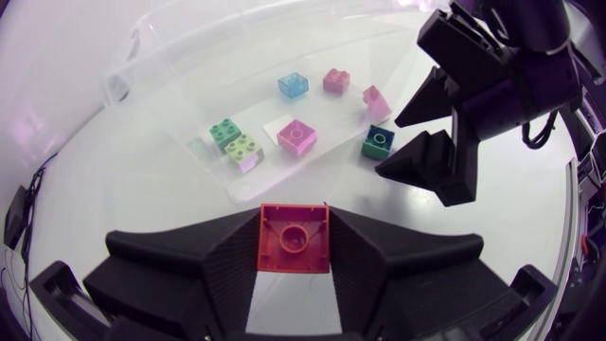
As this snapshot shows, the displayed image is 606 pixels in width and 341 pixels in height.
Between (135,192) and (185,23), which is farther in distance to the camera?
(135,192)

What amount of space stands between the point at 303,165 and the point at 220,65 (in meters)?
0.166

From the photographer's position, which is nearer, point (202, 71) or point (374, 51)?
point (202, 71)

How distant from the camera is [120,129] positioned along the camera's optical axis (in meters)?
0.318

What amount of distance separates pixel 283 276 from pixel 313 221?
101 mm

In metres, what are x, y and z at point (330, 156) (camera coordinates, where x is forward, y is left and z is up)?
(0.240, -0.042, -0.003)

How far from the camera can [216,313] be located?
4.4 cm

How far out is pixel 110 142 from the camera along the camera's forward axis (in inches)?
11.79

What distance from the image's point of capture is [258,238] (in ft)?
0.314

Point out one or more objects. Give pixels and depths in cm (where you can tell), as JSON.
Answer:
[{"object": "red duplo brick", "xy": [294, 240], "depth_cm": 9.9}, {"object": "clear container", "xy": [162, 52]}]

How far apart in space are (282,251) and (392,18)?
158mm

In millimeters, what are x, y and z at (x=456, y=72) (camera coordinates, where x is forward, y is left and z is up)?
(100, -104, 52)

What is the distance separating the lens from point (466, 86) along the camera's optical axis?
10.2cm

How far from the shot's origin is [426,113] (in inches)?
7.70

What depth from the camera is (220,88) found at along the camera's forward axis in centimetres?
9.3

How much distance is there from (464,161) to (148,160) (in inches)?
14.03

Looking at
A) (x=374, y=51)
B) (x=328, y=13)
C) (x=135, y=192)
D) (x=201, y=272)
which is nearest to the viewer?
(x=201, y=272)

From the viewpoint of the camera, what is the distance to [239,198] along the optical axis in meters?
0.218
